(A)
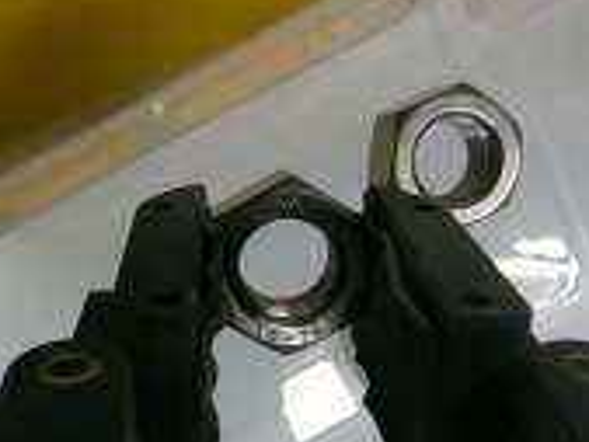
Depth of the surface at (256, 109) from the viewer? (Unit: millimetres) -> 344 mm.
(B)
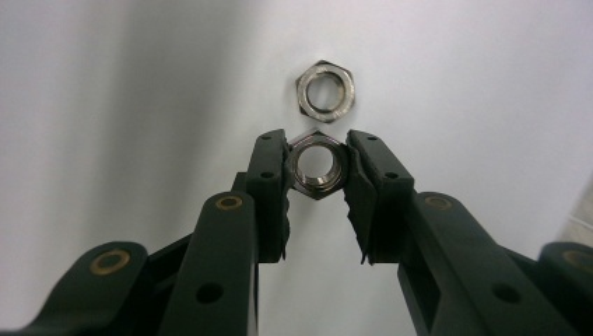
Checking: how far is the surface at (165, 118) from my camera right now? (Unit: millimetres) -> 127 mm.
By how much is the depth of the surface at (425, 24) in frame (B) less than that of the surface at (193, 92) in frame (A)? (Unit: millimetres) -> 219 mm.
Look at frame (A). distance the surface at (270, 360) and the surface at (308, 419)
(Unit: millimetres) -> 36 mm.
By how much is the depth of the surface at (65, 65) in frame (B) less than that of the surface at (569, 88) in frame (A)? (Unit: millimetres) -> 254 mm.
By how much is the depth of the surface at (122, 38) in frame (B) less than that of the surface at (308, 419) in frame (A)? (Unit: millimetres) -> 241 mm.
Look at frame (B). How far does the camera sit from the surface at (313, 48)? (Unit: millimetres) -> 123 mm.
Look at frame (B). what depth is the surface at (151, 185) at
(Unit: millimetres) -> 133 mm.
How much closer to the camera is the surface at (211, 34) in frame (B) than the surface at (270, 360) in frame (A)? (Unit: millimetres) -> 234 mm.
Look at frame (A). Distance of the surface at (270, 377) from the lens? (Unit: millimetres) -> 355 mm.
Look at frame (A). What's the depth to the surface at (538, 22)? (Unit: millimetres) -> 368 mm.
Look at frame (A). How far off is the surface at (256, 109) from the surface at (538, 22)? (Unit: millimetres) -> 138 mm.
